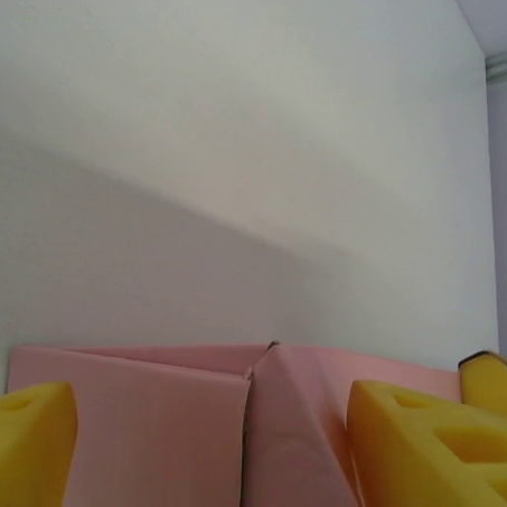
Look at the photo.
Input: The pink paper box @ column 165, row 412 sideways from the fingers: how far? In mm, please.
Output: 13 mm to the left
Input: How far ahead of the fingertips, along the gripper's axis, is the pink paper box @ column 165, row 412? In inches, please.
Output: 0.2 in
